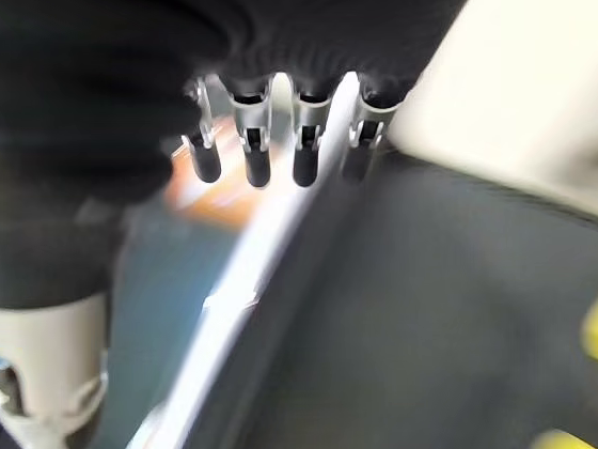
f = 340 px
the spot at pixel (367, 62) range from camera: 7.3 cm.
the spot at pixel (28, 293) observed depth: 7.3 cm.
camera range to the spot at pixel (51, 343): 8.4 cm.
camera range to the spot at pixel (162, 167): 6.7 cm.
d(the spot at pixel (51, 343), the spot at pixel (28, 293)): 2.0 cm.
